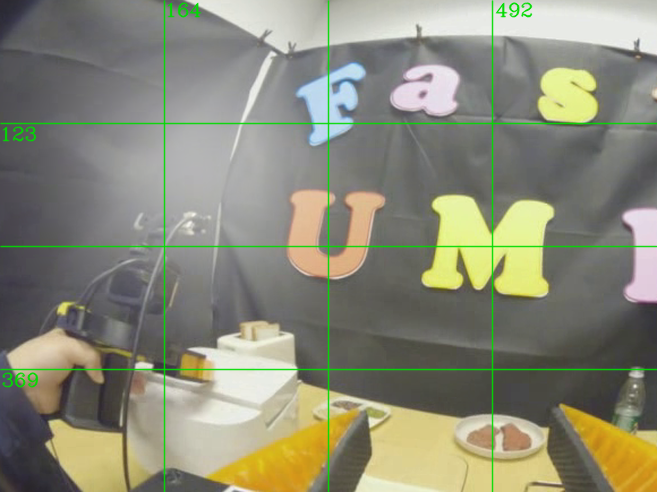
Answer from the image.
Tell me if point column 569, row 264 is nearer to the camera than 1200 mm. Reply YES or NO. YES
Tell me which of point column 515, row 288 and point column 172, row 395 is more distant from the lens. point column 515, row 288
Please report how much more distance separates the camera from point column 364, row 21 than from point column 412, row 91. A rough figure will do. roughly 642 mm
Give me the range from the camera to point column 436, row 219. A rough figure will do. roughly 983 mm
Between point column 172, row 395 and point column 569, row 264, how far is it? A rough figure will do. roughly 923 mm
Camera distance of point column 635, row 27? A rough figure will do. roughly 788 mm
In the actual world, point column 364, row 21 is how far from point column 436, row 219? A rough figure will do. roughly 1565 mm
